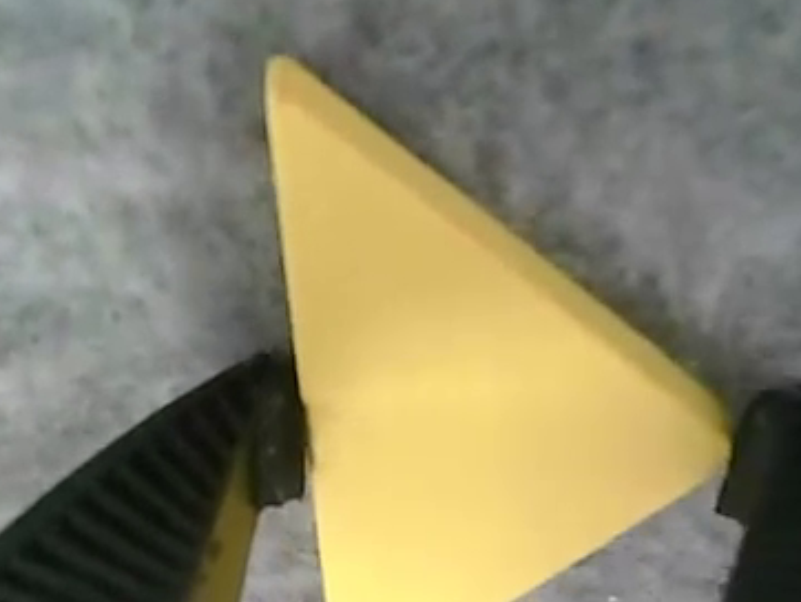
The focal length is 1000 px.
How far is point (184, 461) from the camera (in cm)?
10.0
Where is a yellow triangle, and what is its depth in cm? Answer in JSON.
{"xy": [501, 428], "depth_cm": 11.0}
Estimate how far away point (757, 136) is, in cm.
9.3
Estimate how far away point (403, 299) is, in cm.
10.2
